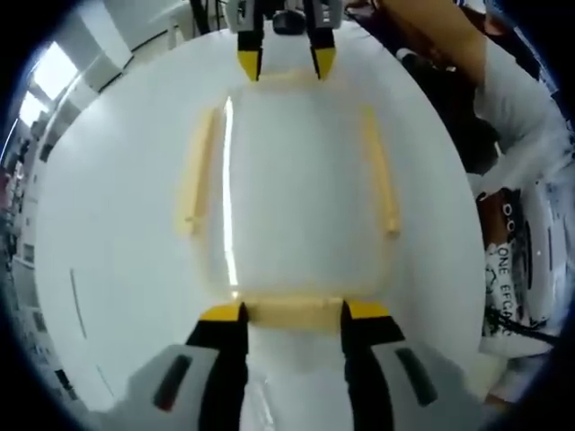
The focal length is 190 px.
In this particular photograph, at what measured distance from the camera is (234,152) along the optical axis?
0.146m

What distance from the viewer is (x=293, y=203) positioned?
13.5 centimetres

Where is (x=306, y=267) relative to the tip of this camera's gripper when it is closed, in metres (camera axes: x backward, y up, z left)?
(-0.001, 0.015, -0.013)

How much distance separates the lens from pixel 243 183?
14.0 centimetres

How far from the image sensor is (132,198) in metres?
0.143

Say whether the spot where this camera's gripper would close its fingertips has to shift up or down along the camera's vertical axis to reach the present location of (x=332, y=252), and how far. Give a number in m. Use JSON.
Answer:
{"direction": "up", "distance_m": 0.024}

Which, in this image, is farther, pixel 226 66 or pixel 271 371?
pixel 226 66

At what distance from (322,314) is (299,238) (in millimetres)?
54

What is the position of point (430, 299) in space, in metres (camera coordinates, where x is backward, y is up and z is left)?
(-0.117, -0.072, -0.119)

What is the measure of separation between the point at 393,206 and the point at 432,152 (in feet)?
0.288

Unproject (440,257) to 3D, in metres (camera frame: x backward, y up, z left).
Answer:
(-0.125, -0.037, -0.130)

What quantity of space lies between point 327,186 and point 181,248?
0.124 m

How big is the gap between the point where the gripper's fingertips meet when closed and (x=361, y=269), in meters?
0.054

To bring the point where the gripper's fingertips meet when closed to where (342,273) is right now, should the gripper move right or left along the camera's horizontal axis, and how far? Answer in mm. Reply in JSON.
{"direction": "right", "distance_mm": 38}

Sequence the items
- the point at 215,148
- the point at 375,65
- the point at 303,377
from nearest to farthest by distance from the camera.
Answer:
1. the point at 303,377
2. the point at 215,148
3. the point at 375,65

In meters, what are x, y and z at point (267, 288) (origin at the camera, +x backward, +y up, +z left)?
(-0.122, -0.050, 0.017)

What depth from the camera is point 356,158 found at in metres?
0.144

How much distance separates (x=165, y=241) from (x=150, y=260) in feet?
0.085

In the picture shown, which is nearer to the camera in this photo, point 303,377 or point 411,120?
point 303,377

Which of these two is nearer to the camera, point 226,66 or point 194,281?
point 194,281

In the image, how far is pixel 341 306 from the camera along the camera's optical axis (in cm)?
10.6

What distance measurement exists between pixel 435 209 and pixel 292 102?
166 mm

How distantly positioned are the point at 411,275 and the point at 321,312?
78mm

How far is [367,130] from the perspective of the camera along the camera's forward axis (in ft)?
0.495

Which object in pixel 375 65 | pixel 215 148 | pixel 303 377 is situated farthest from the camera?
pixel 375 65

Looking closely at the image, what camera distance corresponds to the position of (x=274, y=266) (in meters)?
0.126

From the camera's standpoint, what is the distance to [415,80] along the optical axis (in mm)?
176
